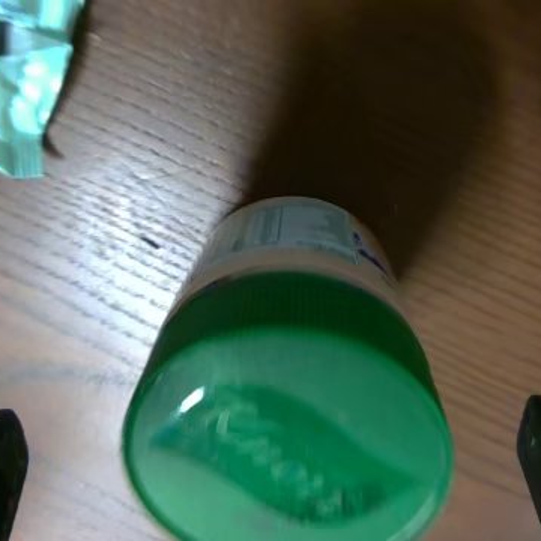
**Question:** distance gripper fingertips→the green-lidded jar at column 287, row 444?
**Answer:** 0.006 metres

